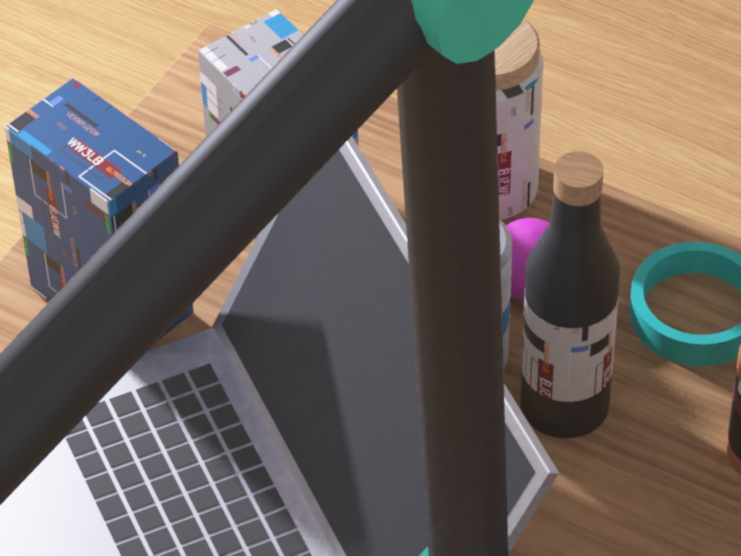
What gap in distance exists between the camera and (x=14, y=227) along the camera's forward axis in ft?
9.355

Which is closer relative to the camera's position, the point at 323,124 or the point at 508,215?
the point at 323,124

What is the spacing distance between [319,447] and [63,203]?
0.233 metres

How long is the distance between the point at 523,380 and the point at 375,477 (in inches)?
5.93

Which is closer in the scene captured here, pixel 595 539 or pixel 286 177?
pixel 286 177

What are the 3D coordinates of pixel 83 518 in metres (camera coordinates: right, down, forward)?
(-0.186, 0.156, 1.799)

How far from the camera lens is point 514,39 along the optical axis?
188.7cm

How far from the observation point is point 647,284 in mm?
1922

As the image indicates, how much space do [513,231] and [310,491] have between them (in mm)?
239

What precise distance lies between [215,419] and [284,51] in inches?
10.04

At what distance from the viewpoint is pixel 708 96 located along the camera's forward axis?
295.8 cm

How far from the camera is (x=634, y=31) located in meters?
3.024

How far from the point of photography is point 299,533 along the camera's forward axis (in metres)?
1.787

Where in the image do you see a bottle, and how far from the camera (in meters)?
(570,308), 1.748 meters

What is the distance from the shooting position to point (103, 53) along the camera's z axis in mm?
3015

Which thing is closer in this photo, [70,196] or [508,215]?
[70,196]

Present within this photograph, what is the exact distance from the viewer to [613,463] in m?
1.836

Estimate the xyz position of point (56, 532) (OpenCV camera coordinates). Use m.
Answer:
(-0.203, 0.164, 1.792)
